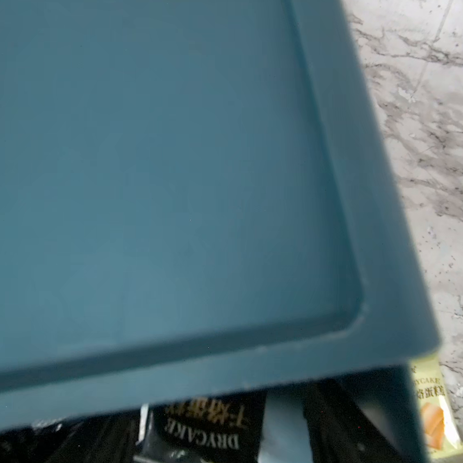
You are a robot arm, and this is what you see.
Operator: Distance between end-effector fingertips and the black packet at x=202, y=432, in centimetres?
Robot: 1.8 cm
